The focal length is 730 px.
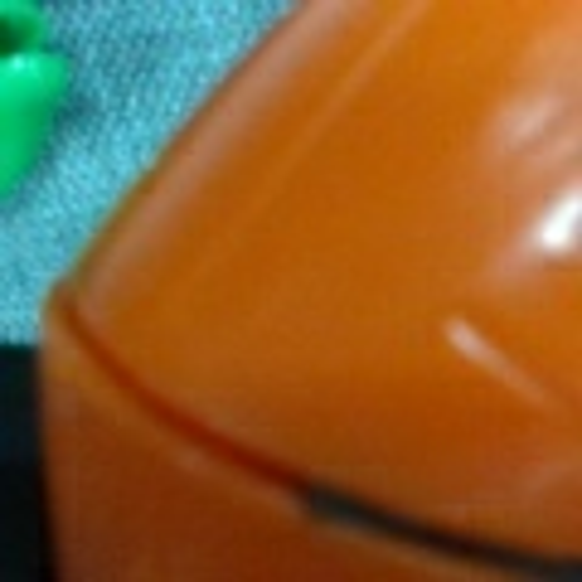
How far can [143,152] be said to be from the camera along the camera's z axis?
130mm

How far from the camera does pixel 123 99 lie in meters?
0.127

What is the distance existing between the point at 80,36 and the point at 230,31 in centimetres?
2.5

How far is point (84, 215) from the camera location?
0.132 m

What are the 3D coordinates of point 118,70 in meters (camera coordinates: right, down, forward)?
(-0.033, -0.041, 0.126)

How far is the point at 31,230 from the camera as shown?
0.132 m

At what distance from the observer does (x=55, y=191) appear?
0.131m

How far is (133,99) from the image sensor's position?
127mm

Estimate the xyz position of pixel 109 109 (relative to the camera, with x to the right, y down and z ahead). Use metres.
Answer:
(-0.035, -0.035, 0.127)

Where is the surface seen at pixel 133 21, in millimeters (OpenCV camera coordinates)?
(-30, -49, 124)

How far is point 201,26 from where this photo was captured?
4.99 inches

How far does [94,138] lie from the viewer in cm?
12.9

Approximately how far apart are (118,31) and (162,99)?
1.2 centimetres

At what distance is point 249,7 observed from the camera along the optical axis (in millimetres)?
129

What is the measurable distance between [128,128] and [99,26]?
1.7 centimetres

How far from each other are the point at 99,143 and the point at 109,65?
0.043ft

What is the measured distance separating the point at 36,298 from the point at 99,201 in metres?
0.022
